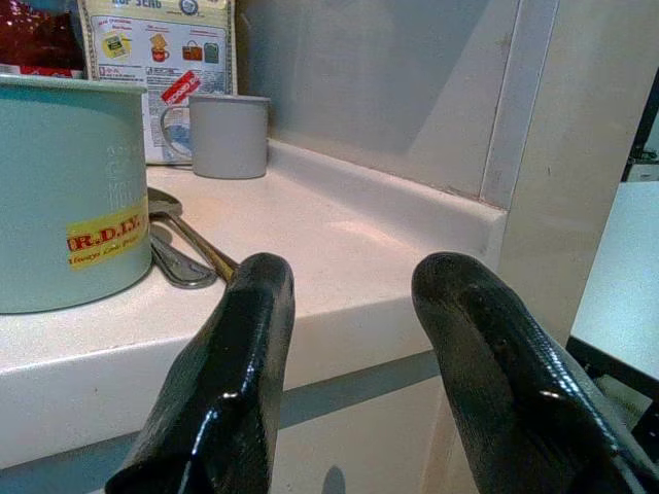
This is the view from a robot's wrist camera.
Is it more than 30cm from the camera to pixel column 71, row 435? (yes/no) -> No.
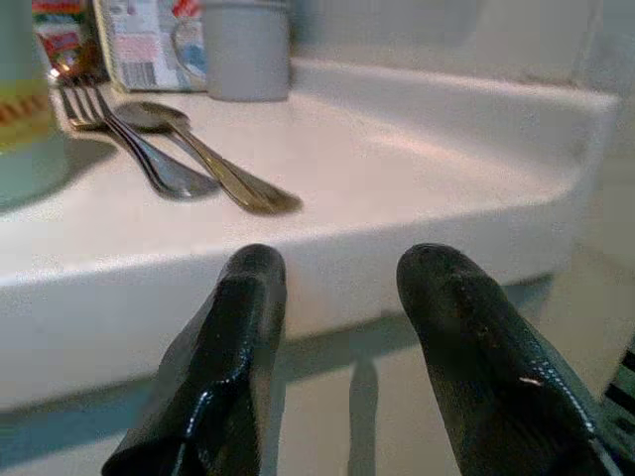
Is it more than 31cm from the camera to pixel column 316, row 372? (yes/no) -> No.
